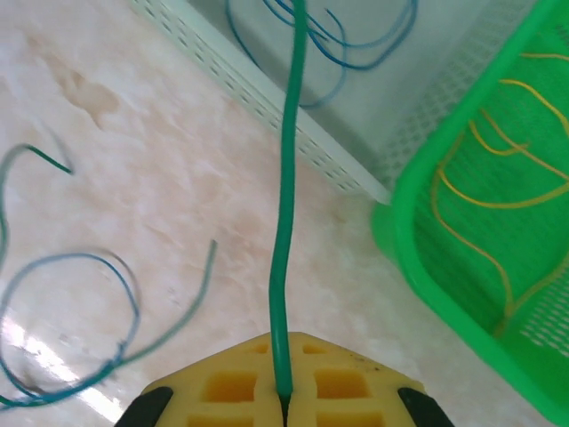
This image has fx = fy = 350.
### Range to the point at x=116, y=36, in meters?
Maybe 0.262 m.

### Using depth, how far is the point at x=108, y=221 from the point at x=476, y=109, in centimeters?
About 27.2 cm, straight-line.

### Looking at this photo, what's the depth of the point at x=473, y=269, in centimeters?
Estimated at 34.6 cm.

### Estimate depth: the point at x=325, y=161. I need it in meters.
Roughly 0.250 m.

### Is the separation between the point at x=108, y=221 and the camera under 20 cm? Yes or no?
no

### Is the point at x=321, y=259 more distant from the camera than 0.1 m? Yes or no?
yes

